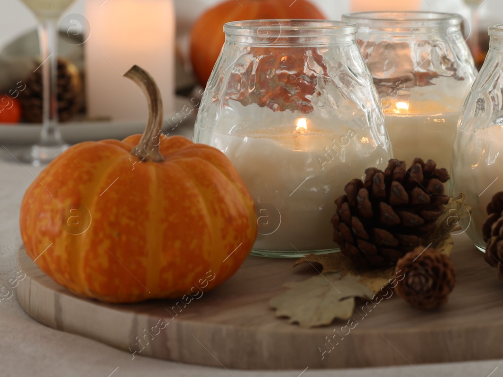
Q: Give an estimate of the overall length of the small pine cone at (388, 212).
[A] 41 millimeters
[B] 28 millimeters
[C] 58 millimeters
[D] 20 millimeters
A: C
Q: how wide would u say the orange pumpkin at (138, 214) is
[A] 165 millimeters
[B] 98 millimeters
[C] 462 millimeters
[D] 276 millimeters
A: B
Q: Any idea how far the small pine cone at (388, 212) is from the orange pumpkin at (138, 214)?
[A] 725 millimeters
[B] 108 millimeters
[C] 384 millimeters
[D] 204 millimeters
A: B
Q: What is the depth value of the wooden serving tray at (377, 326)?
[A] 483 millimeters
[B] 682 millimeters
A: A
